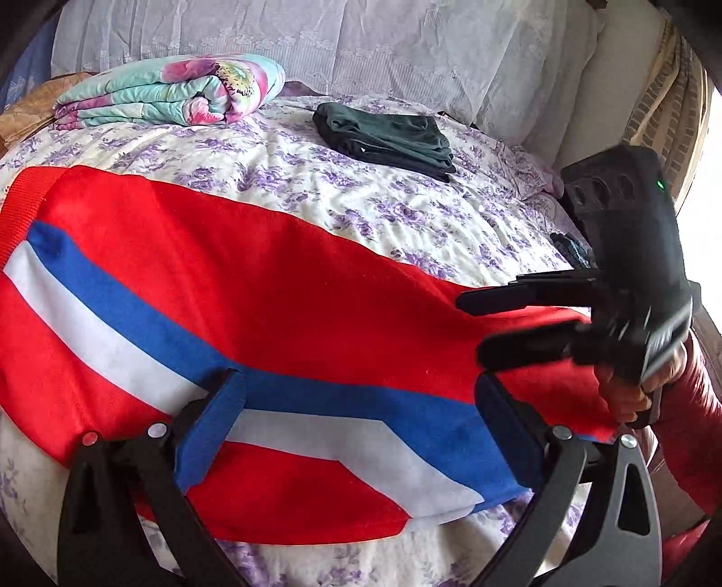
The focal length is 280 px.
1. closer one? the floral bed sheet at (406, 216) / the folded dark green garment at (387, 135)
Looks like the floral bed sheet.
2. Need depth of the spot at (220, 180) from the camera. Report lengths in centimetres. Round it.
About 20 centimetres from the camera.
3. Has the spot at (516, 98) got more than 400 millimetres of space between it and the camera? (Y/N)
Y
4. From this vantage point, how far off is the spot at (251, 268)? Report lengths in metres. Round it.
About 0.13 metres from the camera.
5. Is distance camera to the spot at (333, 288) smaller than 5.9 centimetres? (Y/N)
N
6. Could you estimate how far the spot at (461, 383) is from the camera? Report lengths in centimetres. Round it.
The spot at (461, 383) sits about 14 centimetres away.
